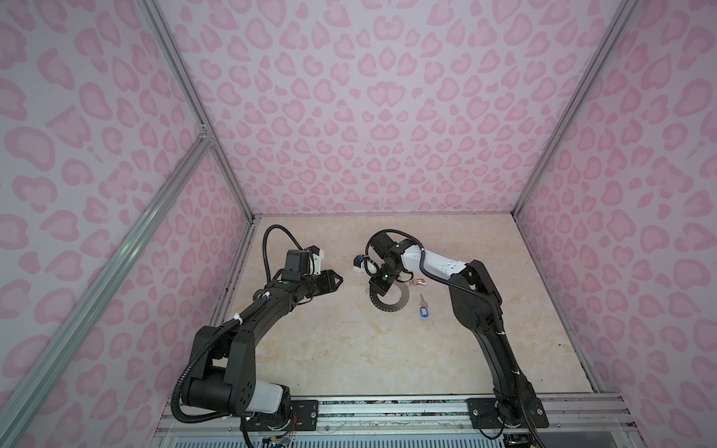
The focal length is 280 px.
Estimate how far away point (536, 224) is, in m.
1.142
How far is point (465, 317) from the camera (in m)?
0.608
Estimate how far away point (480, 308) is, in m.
0.594
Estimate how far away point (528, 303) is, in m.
0.954
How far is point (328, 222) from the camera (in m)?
1.214
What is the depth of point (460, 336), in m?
0.889
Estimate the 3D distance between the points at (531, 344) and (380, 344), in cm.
46.9
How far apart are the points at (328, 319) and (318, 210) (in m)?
0.517
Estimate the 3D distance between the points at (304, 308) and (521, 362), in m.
0.697
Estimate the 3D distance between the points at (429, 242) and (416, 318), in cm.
33.2
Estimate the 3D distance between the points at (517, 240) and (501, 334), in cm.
65.5
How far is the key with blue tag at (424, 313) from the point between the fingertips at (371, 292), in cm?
19.1
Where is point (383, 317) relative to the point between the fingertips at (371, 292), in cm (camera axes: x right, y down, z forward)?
4.1, 7.3, -4.6
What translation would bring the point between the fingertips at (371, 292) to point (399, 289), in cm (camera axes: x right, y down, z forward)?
10.0, -0.8, 2.0
